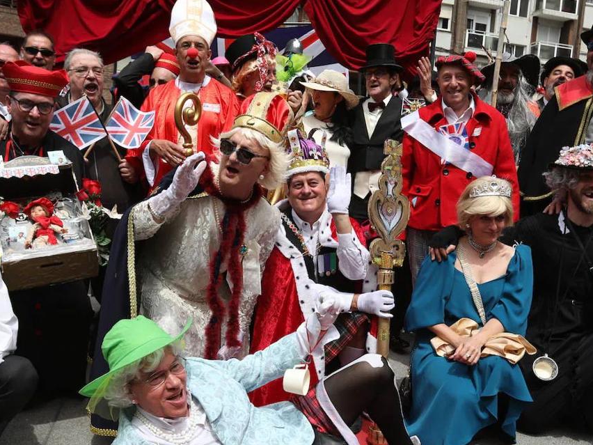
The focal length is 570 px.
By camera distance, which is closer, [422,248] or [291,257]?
[291,257]

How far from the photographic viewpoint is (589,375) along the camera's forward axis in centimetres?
328

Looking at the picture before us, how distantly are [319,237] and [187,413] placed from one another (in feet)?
4.70

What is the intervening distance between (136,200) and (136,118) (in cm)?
71

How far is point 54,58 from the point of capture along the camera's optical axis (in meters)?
4.69

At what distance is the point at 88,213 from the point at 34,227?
0.31 m

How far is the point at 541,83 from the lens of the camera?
301 inches

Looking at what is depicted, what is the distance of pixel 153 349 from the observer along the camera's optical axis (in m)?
1.94

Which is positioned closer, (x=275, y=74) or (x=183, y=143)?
(x=183, y=143)

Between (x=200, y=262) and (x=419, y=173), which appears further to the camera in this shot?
(x=419, y=173)

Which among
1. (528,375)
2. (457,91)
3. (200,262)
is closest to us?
(200,262)

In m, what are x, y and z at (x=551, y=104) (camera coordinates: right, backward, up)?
(1.98, -4.42, 0.92)

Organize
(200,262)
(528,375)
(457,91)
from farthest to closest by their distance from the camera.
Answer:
(457,91) → (528,375) → (200,262)

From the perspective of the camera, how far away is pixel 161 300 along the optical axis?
2.82 metres

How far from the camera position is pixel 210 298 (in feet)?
9.46

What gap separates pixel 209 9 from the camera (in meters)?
4.26

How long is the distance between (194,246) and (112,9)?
10.7 ft

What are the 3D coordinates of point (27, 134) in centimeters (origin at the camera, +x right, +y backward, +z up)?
(-157, -342, 51)

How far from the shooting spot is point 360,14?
5507 millimetres

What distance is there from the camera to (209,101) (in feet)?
13.2

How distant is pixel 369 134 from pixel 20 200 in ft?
8.66

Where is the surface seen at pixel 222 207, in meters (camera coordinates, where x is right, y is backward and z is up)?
(-0.36, -2.81, 0.07)

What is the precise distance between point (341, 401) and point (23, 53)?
12.1 ft
